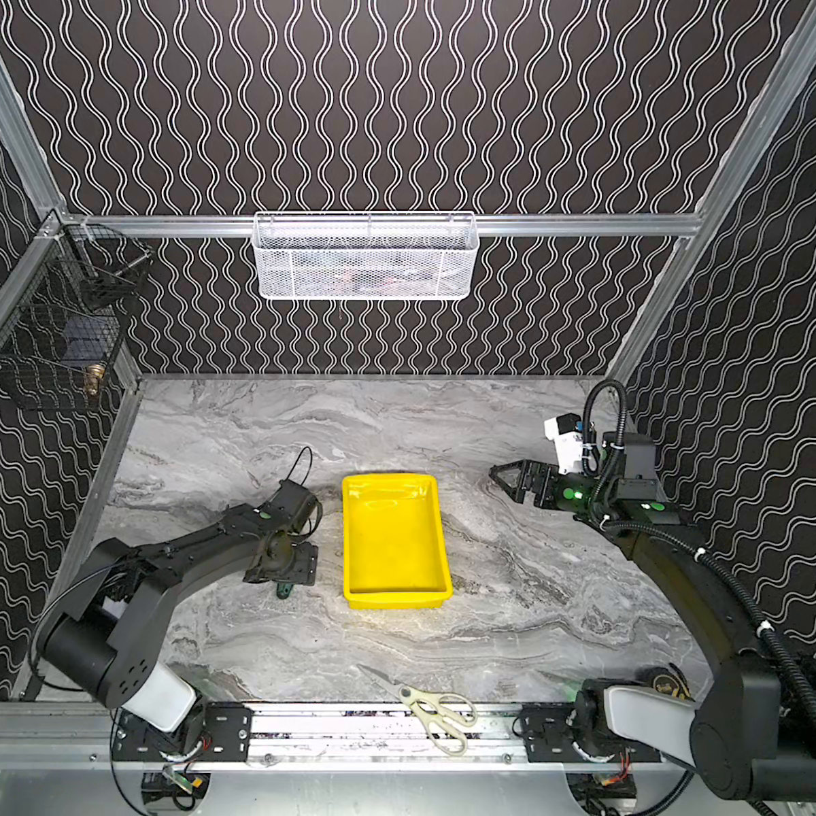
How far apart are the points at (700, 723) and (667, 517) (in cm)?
22.1
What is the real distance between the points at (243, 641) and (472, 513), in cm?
48.6
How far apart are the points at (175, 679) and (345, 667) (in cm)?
30.9
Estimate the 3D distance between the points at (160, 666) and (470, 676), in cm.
49.9
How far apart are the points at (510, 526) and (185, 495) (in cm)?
64.5
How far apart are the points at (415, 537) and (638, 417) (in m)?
0.636
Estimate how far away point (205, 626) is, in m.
0.864
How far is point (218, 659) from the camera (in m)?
0.836
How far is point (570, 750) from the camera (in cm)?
74.1
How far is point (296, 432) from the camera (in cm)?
113.0
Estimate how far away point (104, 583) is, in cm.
47.1
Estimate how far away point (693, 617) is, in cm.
50.5
